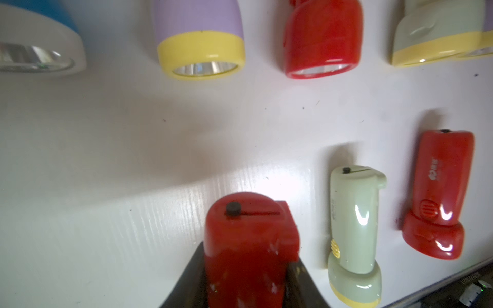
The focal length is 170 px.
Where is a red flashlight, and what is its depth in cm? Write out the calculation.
Pixel: (432, 228)
Edge pixels: (431, 256), (444, 129)
Size in the image = sqrt((444 - 431)^2 + (256 - 129)^2) = 128 px
Real size ≈ 12.3 cm
Depth = focal length * real size / size in the image = 170 * 12.3 / 128 = 16.3 cm
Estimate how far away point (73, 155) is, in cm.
10.9
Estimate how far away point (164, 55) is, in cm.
8.3
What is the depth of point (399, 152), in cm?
18.0
